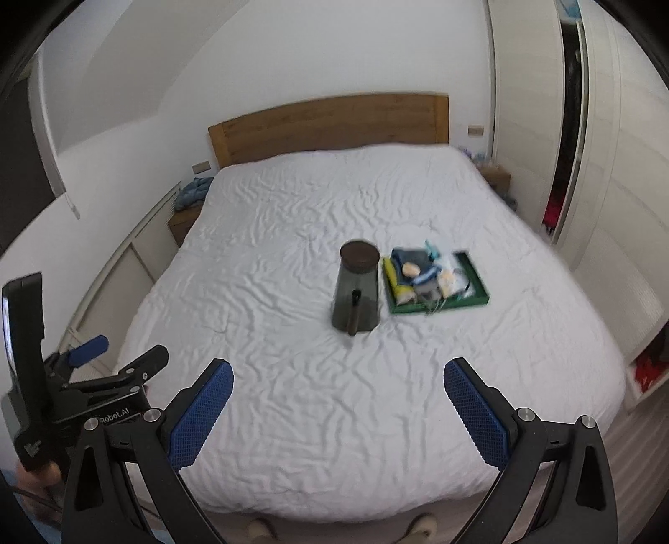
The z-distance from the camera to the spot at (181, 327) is 0.74 m.
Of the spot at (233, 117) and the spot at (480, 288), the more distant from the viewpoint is the spot at (233, 117).
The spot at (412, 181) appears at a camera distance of 1.24 m.
